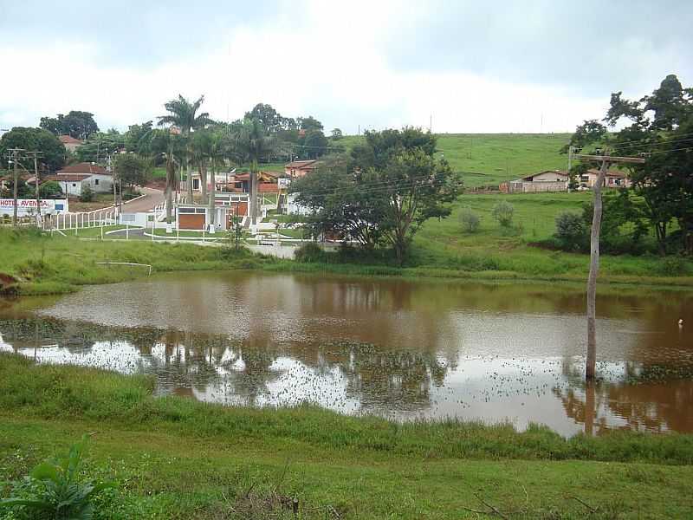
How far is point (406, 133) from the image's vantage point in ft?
179

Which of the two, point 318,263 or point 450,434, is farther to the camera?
point 318,263

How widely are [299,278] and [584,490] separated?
1323 inches

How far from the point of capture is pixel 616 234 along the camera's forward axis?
1929 inches

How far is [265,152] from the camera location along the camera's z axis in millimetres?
64875

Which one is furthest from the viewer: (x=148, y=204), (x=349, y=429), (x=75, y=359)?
(x=148, y=204)

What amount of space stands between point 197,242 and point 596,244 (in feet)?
131

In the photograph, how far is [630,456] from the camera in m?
12.5

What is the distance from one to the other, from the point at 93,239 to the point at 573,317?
37.9m

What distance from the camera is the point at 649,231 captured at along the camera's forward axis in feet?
162

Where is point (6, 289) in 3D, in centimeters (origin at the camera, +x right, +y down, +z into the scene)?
(-1709, 150, 3152)

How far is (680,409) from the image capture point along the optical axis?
16.4m

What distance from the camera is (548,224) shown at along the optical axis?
56.4 metres

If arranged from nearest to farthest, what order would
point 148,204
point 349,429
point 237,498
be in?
point 237,498 → point 349,429 → point 148,204

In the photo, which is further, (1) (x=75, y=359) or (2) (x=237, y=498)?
(1) (x=75, y=359)

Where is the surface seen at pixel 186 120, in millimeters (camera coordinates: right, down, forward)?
(-17035, -14912, 66812)

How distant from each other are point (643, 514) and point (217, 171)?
6806 cm

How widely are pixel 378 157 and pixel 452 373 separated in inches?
1419

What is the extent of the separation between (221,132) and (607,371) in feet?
180

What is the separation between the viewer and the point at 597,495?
924 cm

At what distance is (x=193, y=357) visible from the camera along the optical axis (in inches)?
801

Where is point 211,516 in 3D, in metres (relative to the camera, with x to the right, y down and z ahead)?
(-1.56, 2.97, 7.25)

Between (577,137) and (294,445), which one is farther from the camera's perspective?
(577,137)
